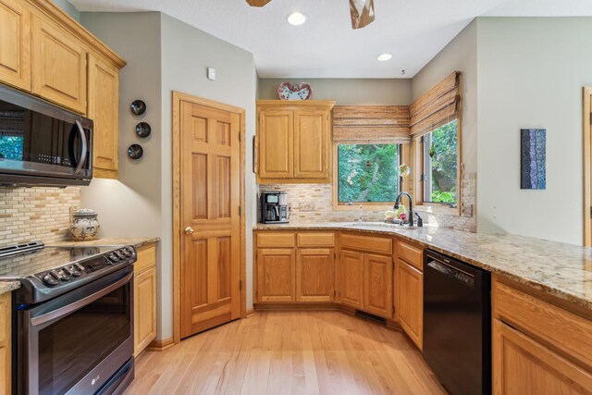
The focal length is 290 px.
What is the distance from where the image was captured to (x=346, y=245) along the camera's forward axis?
3.02 m

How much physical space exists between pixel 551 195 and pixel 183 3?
3.28 meters

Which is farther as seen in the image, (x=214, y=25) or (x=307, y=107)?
(x=307, y=107)

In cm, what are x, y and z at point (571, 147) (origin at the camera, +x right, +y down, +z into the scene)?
(221, -40, 229)

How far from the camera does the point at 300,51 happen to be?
9.70ft

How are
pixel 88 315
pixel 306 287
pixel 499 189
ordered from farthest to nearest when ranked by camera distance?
pixel 306 287 > pixel 499 189 > pixel 88 315

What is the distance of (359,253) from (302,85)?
212 centimetres

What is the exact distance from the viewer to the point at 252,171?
3057mm

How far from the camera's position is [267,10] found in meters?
2.29

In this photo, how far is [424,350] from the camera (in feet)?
6.67

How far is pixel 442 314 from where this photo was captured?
5.84 ft

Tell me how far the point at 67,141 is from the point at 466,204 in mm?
2925

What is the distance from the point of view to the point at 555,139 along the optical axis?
90.6 inches

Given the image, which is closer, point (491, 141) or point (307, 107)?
point (491, 141)

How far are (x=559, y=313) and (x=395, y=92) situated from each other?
125 inches

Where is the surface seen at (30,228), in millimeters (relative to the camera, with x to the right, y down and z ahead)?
(-1747, 201, 1885)

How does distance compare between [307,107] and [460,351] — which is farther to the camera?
[307,107]

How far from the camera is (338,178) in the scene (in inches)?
147

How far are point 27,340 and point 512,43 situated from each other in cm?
358

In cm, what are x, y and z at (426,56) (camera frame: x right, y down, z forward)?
(140, -151, 306)

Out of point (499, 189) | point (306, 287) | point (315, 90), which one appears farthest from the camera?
point (315, 90)

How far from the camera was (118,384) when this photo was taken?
1729 mm

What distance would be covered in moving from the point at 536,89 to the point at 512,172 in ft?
2.29
